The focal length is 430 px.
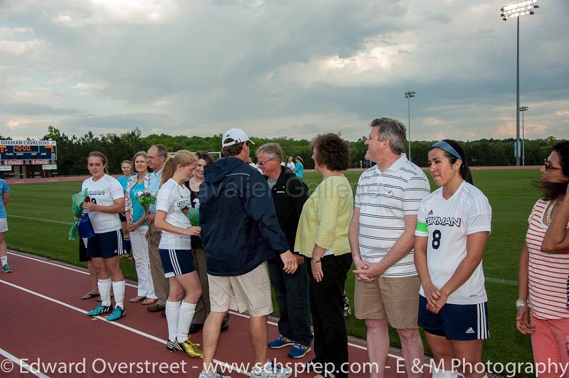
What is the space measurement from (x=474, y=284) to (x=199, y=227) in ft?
8.43

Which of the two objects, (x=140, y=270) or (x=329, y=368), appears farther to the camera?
(x=140, y=270)

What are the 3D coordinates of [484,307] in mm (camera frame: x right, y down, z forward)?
(1283, 760, 2770)

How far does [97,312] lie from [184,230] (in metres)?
2.54

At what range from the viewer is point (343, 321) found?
384 centimetres

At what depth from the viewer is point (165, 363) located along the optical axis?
443 centimetres

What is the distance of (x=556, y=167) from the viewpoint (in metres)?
2.73

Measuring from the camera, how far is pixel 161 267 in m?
5.86

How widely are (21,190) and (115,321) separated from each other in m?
37.7

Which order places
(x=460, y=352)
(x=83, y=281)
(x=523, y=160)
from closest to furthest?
(x=460, y=352), (x=83, y=281), (x=523, y=160)

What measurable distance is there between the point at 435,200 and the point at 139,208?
4689 millimetres

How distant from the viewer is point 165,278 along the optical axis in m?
5.89

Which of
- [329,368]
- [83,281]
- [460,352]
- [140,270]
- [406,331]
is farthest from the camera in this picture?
[83,281]

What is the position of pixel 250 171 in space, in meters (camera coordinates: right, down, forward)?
(-0.29, -0.15, 3.75)

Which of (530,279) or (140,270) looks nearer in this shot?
(530,279)

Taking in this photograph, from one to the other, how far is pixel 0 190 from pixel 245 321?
606 cm

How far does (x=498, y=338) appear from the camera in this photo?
459 centimetres

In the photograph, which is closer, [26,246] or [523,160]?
[26,246]

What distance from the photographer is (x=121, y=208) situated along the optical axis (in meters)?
5.72

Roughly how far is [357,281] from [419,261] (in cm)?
65

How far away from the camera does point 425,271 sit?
2957 millimetres

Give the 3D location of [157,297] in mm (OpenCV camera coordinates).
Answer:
(-1902, 1631, 6461)

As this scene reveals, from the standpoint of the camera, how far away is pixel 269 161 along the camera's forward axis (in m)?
4.49
